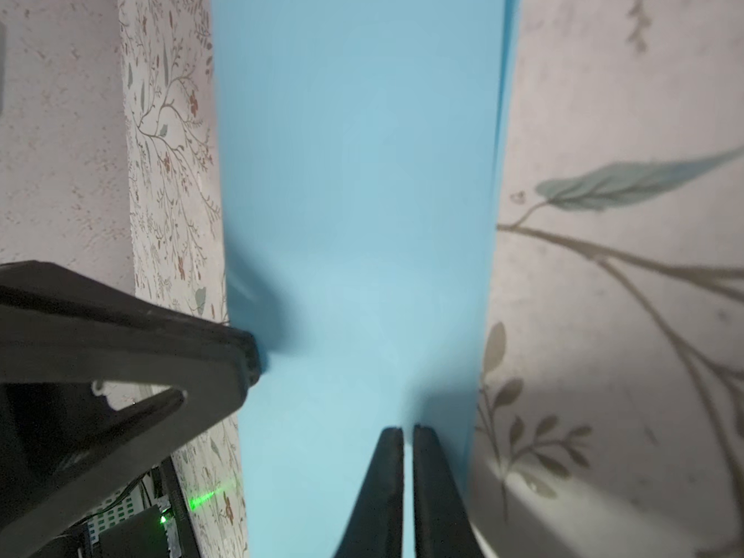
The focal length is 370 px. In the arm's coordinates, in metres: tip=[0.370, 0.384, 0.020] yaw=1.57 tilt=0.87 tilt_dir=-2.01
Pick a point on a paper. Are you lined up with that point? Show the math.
Paper: pixel (354, 144)
Going straight down, the gripper lands at: (423, 439)
Gap right in the picture ≈ -0.016 m
Gap up in the picture ≈ 0.072 m
Picture right, in the arm's axes = (cos(yaw), sin(yaw)) = (cos(1.57), sin(1.57)) = (0.001, 1.000)
Picture up, in the arm's axes = (-sin(yaw), cos(yaw)) = (-1.000, 0.001)
Move = gap right · picture right + gap up · picture up = -0.016 · (0.001, 1.000) + 0.072 · (-1.000, 0.001) = (-0.072, -0.016) m
Target = tip + move = (0.370, 0.384) + (-0.072, -0.016) = (0.298, 0.368) m
Distance to move = √((-0.072)² + (-0.016)²) = 0.074 m
Lined up (within 0.02 m)? 0.074 ≥ 0.02, so no
